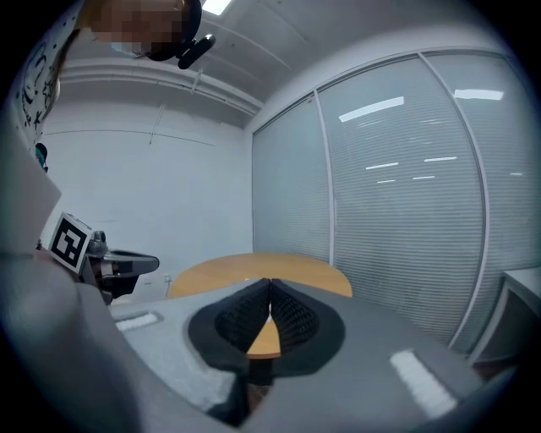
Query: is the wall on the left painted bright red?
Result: no, it's white
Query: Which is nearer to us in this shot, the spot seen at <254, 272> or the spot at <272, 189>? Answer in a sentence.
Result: Between the spot seen at <254, 272> and the spot at <272, 189>, the one more in the foreground is the spot seen at <254, 272>.
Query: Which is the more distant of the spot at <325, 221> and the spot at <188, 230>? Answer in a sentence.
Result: Checking the spot at <325, 221> against the spot at <188, 230>, the farther from the camera turns out to be the spot at <188, 230>.
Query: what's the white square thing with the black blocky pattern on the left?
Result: a printed fiducial marker
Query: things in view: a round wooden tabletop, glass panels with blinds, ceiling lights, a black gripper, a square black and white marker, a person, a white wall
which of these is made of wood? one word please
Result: tabletop
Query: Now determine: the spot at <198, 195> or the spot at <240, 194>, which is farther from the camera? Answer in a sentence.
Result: Depth comparison of the spot at <198, 195> and the spot at <240, 194>: the farther is the spot at <240, 194>.
